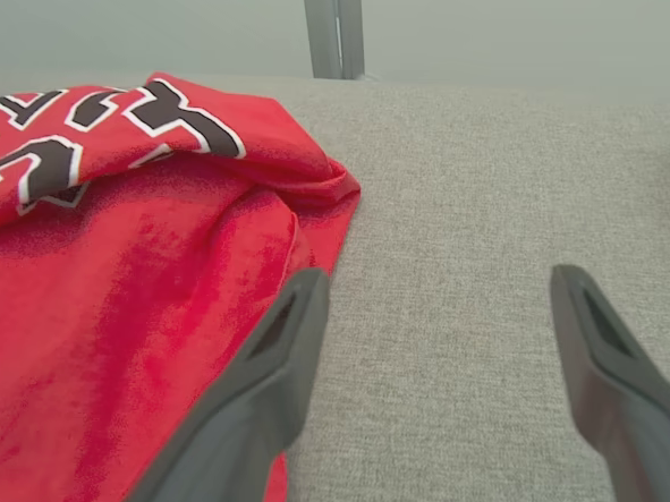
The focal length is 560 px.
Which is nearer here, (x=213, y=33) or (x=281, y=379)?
(x=281, y=379)

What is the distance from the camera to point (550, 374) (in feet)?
0.678

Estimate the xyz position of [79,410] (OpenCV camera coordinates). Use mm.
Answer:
(-79, 50, 186)

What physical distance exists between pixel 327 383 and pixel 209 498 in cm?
14.5

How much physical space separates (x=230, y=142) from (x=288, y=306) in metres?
0.144

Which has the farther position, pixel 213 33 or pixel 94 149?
pixel 213 33

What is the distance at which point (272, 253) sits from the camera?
0.768 feet

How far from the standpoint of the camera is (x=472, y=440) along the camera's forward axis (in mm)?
192

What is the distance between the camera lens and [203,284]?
228 mm

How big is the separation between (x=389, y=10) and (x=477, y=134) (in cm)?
36.8

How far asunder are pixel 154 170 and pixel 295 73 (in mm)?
513

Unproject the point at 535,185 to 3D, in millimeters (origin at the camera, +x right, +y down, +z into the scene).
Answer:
(110, -36, 294)

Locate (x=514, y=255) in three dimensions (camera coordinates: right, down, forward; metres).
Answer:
(0.084, 0.002, 0.253)

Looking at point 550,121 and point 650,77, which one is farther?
point 650,77

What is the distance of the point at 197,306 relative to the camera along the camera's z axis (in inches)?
8.72

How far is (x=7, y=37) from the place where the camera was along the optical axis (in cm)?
76.2

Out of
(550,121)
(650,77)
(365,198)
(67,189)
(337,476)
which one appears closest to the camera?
(337,476)

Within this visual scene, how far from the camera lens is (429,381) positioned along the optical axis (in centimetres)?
21.0

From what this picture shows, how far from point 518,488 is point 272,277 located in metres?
0.118

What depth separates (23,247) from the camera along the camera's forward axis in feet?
0.724

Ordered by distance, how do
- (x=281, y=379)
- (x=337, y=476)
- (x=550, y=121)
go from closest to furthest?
(x=281, y=379) < (x=337, y=476) < (x=550, y=121)

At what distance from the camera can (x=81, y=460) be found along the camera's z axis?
181 millimetres

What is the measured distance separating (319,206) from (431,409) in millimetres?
116
